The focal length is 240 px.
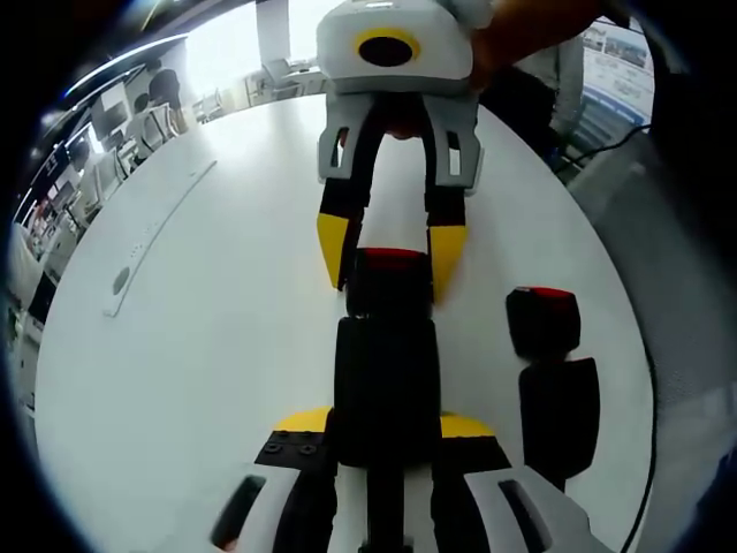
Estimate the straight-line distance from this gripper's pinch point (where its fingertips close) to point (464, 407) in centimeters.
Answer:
4.7

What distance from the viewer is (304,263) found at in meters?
0.175

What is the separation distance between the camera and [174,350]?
0.134 m

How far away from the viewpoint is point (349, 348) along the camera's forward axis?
110 mm

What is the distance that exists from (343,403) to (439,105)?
16.0 centimetres

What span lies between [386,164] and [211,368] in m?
0.264

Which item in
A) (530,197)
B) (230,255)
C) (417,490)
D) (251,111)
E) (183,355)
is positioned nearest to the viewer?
(417,490)

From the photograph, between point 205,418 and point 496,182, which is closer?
point 205,418

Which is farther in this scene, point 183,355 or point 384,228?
point 384,228

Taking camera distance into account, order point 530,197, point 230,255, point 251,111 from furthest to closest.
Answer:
point 251,111 → point 530,197 → point 230,255

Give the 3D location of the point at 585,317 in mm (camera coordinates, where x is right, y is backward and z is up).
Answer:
(176, -152, -20)

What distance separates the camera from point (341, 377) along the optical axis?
0.345 ft

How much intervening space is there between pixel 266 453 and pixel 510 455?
130mm

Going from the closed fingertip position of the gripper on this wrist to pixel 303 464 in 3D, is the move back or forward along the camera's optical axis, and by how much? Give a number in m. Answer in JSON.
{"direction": "back", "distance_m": 0.054}

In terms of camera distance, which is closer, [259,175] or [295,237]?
[295,237]

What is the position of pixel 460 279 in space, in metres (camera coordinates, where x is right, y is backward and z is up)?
(0.058, -0.168, 0.011)

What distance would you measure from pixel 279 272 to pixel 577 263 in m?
0.273

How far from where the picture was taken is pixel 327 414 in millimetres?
96

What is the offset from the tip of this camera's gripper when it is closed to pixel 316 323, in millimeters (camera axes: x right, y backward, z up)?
(-43, -34, 40)

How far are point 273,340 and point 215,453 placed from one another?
87 millimetres

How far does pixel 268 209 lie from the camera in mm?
211

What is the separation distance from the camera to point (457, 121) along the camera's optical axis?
0.106 m

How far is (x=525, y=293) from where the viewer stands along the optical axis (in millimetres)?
138

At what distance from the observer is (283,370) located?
0.133 m

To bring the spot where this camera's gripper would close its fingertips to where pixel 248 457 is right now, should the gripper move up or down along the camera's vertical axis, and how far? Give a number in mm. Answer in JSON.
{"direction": "down", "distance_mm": 37}

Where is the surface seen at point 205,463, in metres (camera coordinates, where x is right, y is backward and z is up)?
(-0.109, -0.096, -0.107)

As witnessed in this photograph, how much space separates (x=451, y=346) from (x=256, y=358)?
0.122 meters
